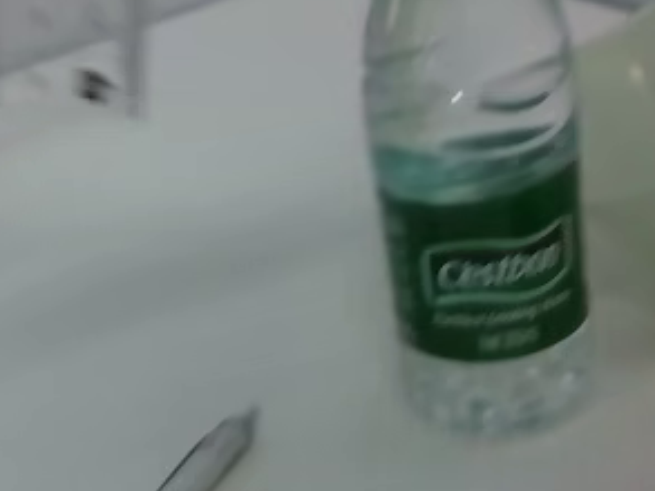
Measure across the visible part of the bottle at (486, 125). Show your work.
True span: about 5.5 cm
Endpoints: (369, 135), (574, 118)
Apparent span = sqrt((574 - 369)^2 + (135 - 118)^2) = 206 px
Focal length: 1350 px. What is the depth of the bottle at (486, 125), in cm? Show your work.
Distance from the camera = focal length * true span / apparent span = 1350 * 5.5 / 206 = 36.0 cm
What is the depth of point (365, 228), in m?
0.557
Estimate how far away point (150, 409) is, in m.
0.470
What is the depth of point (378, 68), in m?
0.371
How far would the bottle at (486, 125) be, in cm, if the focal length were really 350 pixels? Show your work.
Distance from the camera = focal length * true span / apparent span = 350 * 5.5 / 206 = 9.3 cm
